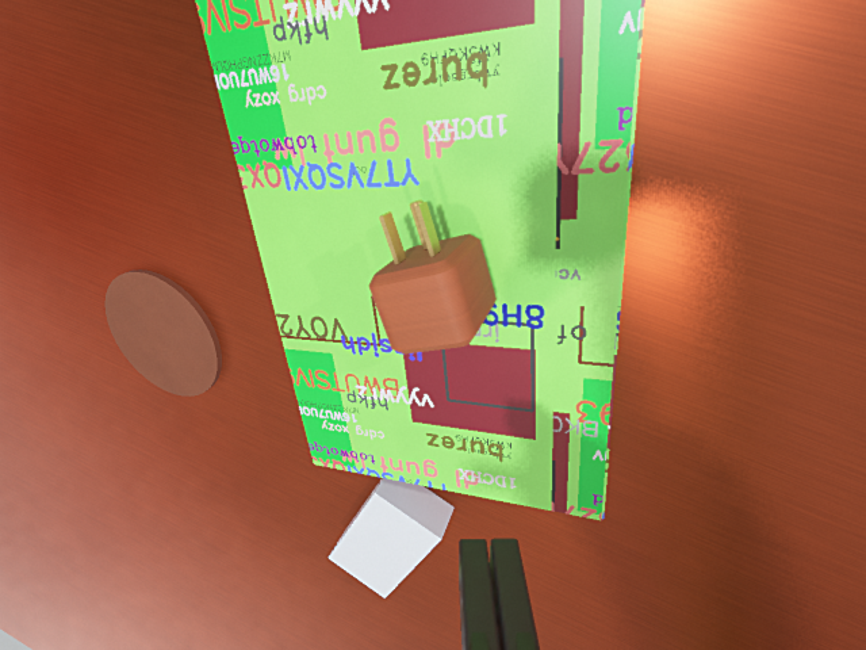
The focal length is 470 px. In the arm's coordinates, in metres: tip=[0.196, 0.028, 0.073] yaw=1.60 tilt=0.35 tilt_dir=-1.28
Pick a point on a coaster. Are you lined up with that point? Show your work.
Coaster: pixel (163, 332)
Going straight down, the gripper lands at: (546, 354)
Offset right in the image ≈ -0.233 m
Offset up in the image ≈ -0.042 m (as if seen from straight overhead; perspective puts the point's pixel above the landing spot)
Image right, in the arm's axes = (cos(yaw), sin(yaw)) = (cos(1.60), sin(1.60)) = (-0.029, 1.000)
Image up, in the arm's axes = (-sin(yaw), cos(yaw)) = (-1.000, -0.029)
Move = offset right × image right + offset up × image up = -0.233 × (-0.029, 1.000) + (-0.042) × (-1.000, -0.029) = (0.049, -0.232) m
Target = tip + move = (0.196, 0.028) + (0.049, -0.232) = (0.245, -0.204) m
Length of the move = √(0.049² + (-0.232)²) = 0.237 m
Lined up (within 0.02 m)? 0.237 ≥ 0.02, so no
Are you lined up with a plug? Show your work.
Plug: pixel (432, 287)
Going straight down, the gripper lands at: (546, 354)
Offset right in the image ≈ -0.032 m
Offset up in the image ≈ 0.038 m
Image right, in the arm's axes = (cos(yaw), sin(yaw)) = (cos(1.60), sin(1.60)) = (-0.029, 1.000)
Image up, in the arm's axes = (-sin(yaw), cos(yaw)) = (-1.000, -0.029)
Move = offset right × image right + offset up × image up = -0.032 × (-0.029, 1.000) + 0.038 × (-1.000, -0.029) = (-0.037, -0.033) m
Target = tip + move = (0.196, 0.028) + (-0.037, -0.033) = (0.159, -0.005) m
Length of the move = √((-0.037)² + (-0.033)²) = 0.050 m
Lined up (within 0.02 m)? 0.050 ≥ 0.02, so no
